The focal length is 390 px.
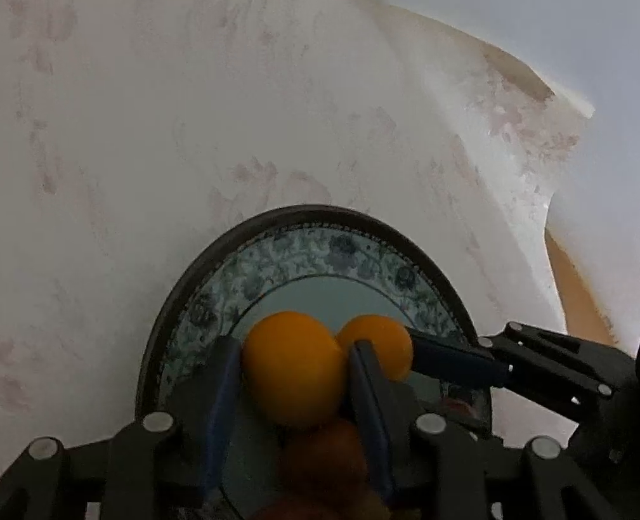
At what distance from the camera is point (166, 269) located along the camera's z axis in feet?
0.444

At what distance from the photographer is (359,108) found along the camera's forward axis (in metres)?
0.247

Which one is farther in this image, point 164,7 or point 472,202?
point 472,202

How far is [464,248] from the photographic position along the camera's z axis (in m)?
0.261

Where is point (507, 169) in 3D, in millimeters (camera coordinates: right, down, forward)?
(187, -88, 347)

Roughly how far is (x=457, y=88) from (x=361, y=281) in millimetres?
240

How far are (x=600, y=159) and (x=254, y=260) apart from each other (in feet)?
1.191

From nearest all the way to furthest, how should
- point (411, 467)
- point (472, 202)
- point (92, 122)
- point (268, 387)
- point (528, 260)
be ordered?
point (411, 467), point (268, 387), point (92, 122), point (472, 202), point (528, 260)

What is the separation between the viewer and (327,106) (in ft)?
0.745

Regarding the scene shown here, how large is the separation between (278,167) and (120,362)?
0.117m

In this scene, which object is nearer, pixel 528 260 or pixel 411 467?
pixel 411 467

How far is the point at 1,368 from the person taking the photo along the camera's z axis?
0.089m

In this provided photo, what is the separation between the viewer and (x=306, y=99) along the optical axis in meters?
0.216

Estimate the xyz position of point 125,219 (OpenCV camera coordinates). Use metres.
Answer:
(-0.072, -0.015, 0.132)

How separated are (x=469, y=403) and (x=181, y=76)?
22.3 cm

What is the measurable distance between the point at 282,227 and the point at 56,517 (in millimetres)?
127

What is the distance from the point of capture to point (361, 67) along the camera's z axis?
26.6 cm

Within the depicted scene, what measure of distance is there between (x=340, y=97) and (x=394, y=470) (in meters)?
0.224

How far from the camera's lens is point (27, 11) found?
112 mm

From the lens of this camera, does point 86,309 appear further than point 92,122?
No

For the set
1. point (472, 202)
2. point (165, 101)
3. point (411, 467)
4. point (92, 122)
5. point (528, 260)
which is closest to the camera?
point (411, 467)

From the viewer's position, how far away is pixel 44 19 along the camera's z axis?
0.392 ft

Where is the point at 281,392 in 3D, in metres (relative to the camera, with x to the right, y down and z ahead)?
(-0.011, 0.039, 0.110)
